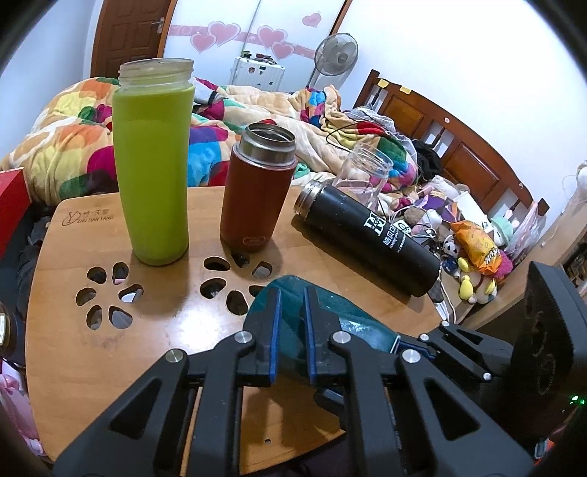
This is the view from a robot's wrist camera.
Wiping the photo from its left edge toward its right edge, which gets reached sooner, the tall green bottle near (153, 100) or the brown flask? The tall green bottle
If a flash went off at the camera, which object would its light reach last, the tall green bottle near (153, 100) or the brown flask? The brown flask
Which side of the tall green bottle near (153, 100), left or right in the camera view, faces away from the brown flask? Left
